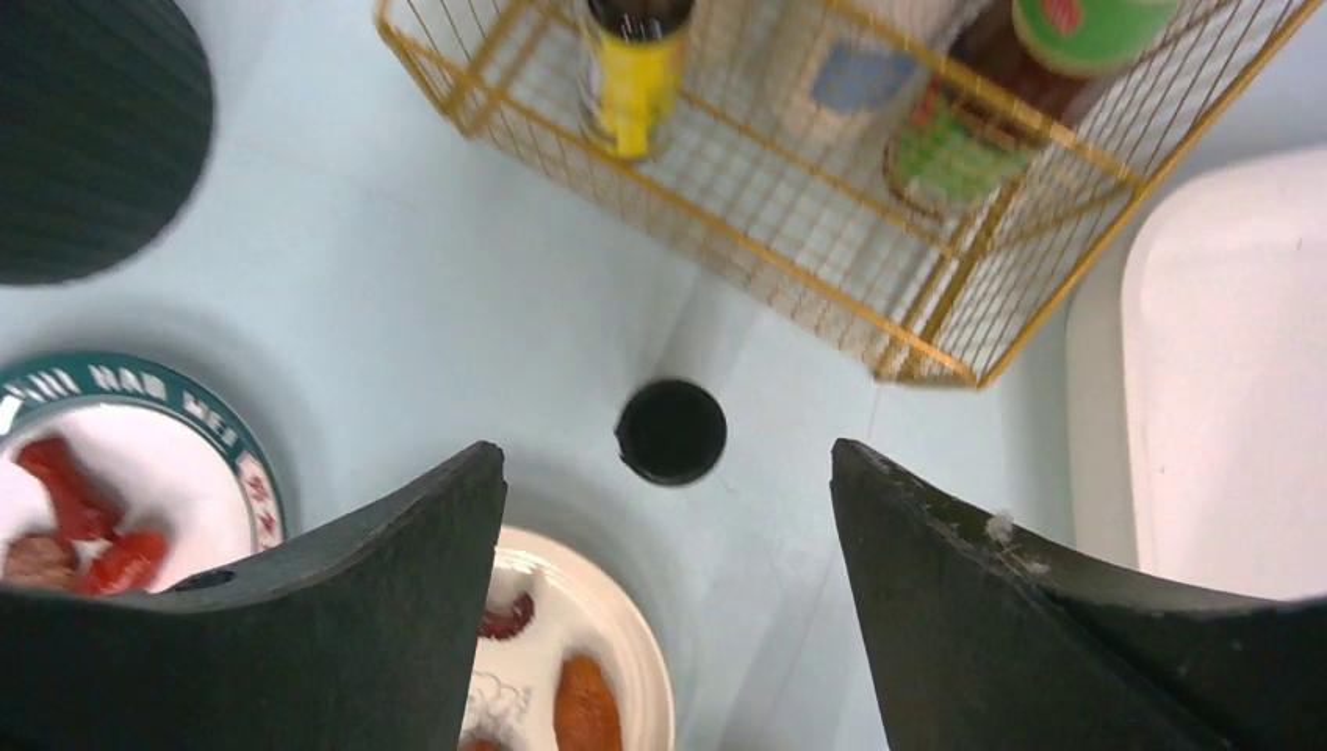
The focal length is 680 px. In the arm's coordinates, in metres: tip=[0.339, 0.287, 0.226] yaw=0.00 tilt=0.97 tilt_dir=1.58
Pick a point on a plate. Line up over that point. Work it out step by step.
Plate: at (163, 445)
Going straight down, the gripper lands at: (668, 448)
Offset right in the picture ≈ -0.257 m
Offset up in the picture ≈ -0.001 m
Picture right, in the arm's axes = (cos(yaw), sin(yaw)) = (cos(0.00), sin(0.00)) = (1.000, 0.000)
Picture up, in the arm's axes = (-sin(yaw), cos(yaw)) = (0.000, 1.000)
Move = offset right * picture right + offset up * picture up = -0.257 * (1.000, 0.000) + (-0.001) * (0.000, 1.000) = (-0.257, -0.001) m
New position = tip + move = (0.339, 0.287) + (-0.257, -0.001) = (0.082, 0.286) m
Distance to move = sqrt((-0.257)^2 + (-0.001)^2) = 0.257 m
Lined up before moving (within 0.02 m)? 0.257 >= 0.02, so no
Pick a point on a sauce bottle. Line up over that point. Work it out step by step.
Sauce bottle: at (623, 121)
Going straight down, the gripper lands at: (668, 448)
Offset right in the picture ≈ -0.019 m
Offset up in the picture ≈ 0.131 m
Picture right, in the arm's axes = (cos(yaw), sin(yaw)) = (cos(0.00), sin(0.00)) = (1.000, 0.000)
Picture up, in the arm's axes = (-sin(yaw), cos(yaw)) = (0.000, 1.000)
Move = offset right * picture right + offset up * picture up = -0.019 * (1.000, 0.000) + 0.131 * (0.000, 1.000) = (-0.019, 0.131) m
New position = tip + move = (0.339, 0.287) + (-0.019, 0.131) = (0.320, 0.418) m
Distance to move = sqrt((-0.019)^2 + 0.131^2) = 0.132 m
Lined up before moving (within 0.02 m)? 0.132 >= 0.02, so no
